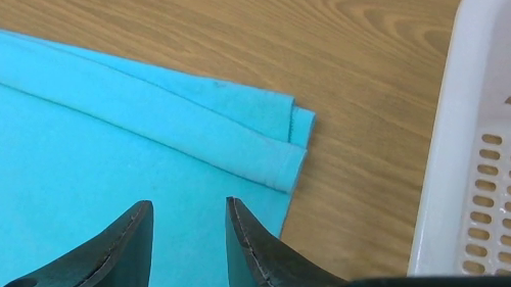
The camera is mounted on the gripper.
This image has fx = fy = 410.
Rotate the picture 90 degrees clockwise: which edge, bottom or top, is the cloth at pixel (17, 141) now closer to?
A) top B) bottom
A
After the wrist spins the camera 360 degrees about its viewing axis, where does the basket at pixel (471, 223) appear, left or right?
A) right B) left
A
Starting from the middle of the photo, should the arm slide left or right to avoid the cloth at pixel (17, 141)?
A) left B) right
B
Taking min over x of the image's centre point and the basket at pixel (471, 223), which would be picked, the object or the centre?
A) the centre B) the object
A
